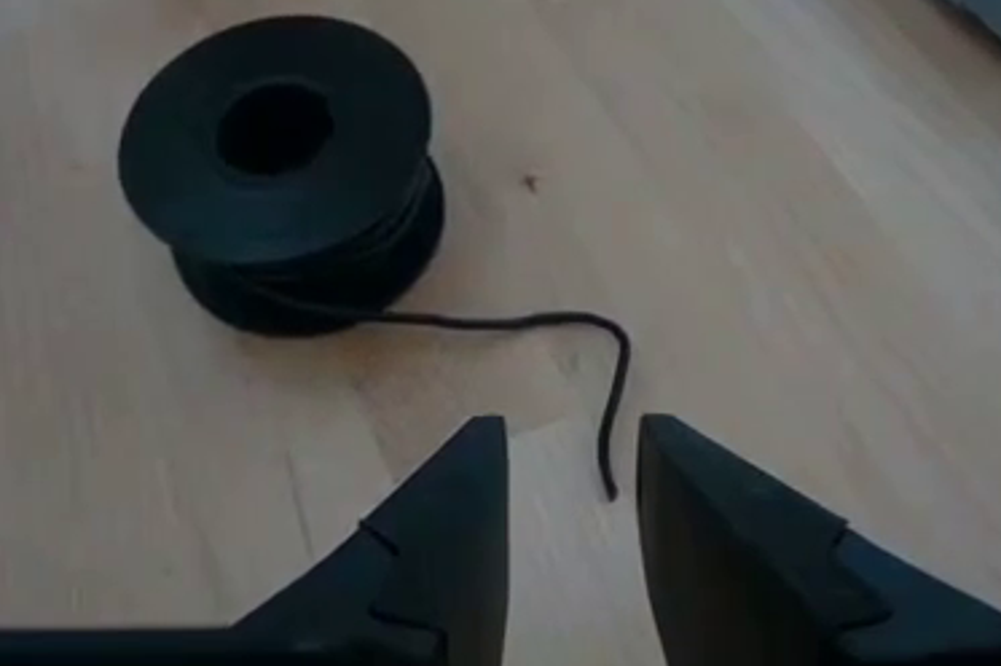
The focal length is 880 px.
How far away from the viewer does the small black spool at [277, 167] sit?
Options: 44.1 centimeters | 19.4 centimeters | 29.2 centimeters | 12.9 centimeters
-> 19.4 centimeters
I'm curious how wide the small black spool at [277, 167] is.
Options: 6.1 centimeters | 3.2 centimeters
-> 6.1 centimeters
